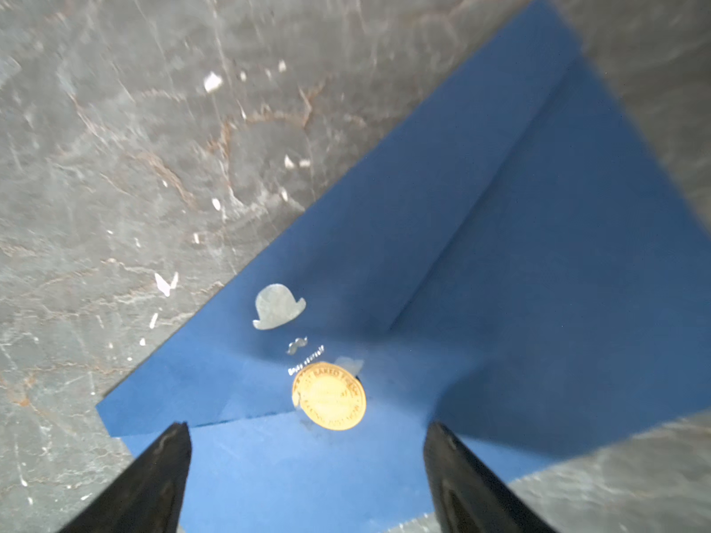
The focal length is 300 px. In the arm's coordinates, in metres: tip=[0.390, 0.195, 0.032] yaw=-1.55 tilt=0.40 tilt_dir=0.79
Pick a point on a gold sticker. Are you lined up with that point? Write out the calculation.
Gold sticker: at (328, 396)
Going straight down, the gripper lands at: (327, 402)
Error right in the picture ~ 0.000 m
Error up in the picture ~ 0.003 m
Picture right, in the arm's axes = (cos(yaw), sin(yaw)) = (cos(-1.55), sin(-1.55)) = (0.021, -1.000)
Picture up, in the arm's axes = (-sin(yaw), cos(yaw)) = (1.000, 0.021)
Move = error right * picture right + error up * picture up = 0.000 * (0.021, -1.000) + 0.003 * (1.000, 0.021) = (0.003, 0.000) m
New position = tip + move = (0.390, 0.195) + (0.003, 0.000) = (0.393, 0.195) m
Distance to move = sqrt(0.003**2 + 0.000**2) = 0.003 m
Lined up (within 0.02 m)? 0.003 < 0.02, so yes
